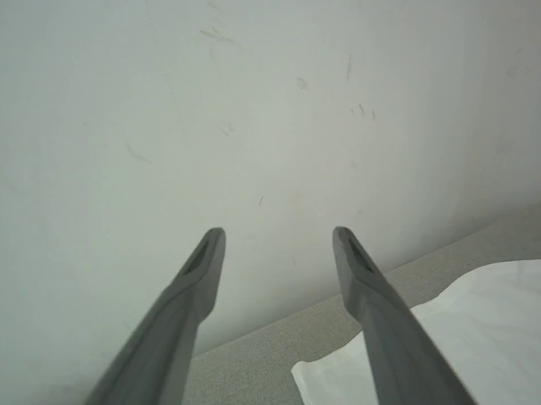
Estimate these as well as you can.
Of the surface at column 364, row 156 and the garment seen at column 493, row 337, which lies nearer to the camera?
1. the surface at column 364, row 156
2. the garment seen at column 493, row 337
2
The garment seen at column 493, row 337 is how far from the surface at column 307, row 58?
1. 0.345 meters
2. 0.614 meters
1
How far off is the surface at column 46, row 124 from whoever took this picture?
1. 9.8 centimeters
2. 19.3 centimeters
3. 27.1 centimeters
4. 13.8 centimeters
3
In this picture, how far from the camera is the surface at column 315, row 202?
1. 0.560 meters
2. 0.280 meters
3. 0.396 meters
3
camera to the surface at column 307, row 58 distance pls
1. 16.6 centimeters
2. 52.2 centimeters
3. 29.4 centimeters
3
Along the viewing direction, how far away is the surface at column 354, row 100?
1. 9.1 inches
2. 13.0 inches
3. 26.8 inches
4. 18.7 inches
2
